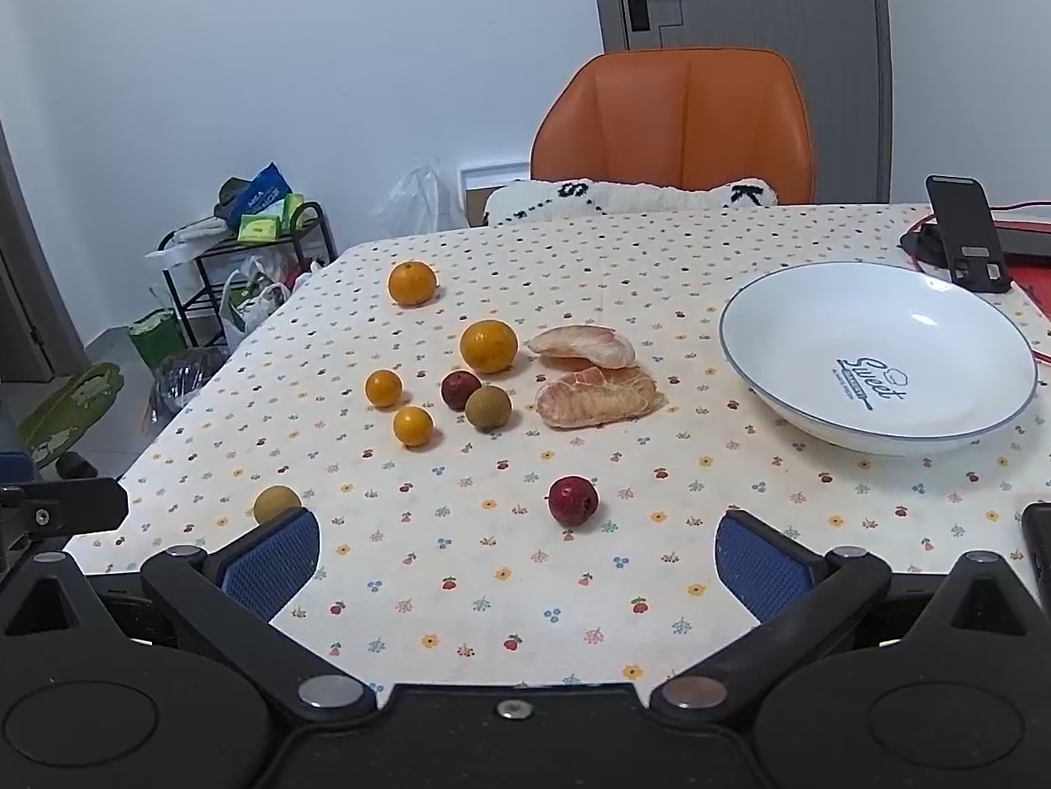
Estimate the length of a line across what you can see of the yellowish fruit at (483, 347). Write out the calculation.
Real size ≈ 3.9 cm
Endpoints: (460, 347), (517, 347)
Size in the image = 517 - 460 = 57 px
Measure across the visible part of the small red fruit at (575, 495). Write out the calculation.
Real size ≈ 2.4 cm
Endpoints: (554, 517), (589, 482)
Size in the image = √((589 - 554)² + (517 - 482)²) = 49 px
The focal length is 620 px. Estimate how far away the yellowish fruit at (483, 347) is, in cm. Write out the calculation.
Depth = focal length · real size / size in the image = 620 · 3.9 / 57 = 42.4 cm
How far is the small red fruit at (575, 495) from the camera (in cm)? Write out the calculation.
Depth = focal length · real size / size in the image = 620 · 2.4 / 49 = 30.4 cm
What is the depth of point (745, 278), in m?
0.490
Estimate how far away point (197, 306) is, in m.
2.167
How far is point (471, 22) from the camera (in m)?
1.643
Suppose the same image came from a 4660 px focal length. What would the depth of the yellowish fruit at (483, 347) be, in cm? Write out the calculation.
Depth = focal length · real size / size in the image = 4660 · 3.9 / 57 = 318.8 cm
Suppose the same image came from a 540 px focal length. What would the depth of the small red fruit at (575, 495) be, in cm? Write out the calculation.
Depth = focal length · real size / size in the image = 540 · 2.4 / 49 = 26.4 cm
